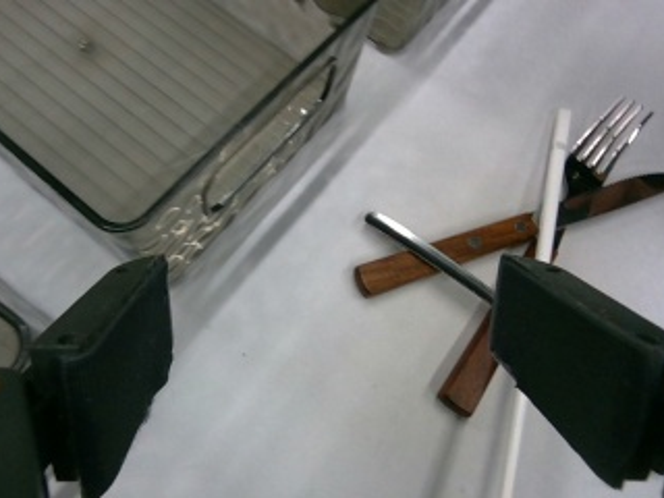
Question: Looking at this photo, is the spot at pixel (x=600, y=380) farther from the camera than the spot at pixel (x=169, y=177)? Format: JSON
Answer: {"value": false}

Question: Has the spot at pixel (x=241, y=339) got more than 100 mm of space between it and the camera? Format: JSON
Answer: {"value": true}

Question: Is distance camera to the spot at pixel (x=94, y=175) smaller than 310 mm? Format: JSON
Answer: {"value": true}

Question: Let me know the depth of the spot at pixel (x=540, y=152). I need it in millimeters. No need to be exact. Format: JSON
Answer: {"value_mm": 269}

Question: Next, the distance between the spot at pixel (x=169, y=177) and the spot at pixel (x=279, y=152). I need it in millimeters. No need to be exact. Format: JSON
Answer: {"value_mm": 60}

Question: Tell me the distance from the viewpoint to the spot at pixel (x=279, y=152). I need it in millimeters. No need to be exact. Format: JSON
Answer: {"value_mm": 208}

